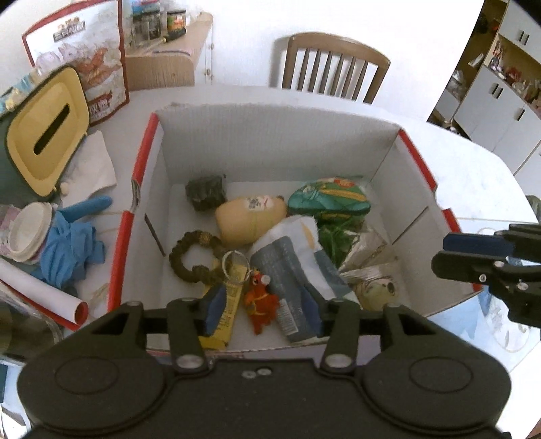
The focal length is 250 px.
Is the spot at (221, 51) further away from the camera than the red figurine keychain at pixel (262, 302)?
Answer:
yes
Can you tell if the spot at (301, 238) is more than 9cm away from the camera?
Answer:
yes
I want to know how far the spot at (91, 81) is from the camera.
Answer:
approximately 28.7cm
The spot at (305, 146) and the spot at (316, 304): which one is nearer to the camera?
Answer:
the spot at (316, 304)
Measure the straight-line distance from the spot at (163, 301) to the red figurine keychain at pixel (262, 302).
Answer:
approximately 9.7cm
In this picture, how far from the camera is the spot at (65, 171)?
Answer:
approximately 28.1cm
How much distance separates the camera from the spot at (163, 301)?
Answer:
approximately 22.4cm
